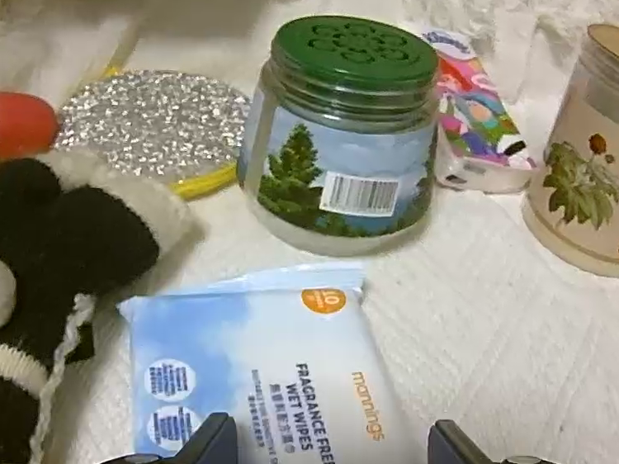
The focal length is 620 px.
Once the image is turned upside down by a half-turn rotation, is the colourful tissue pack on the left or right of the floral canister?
right
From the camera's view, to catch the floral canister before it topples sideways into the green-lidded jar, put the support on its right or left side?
left
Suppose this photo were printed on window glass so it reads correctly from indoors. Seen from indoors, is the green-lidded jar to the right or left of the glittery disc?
right
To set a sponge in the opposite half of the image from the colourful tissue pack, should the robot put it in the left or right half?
left
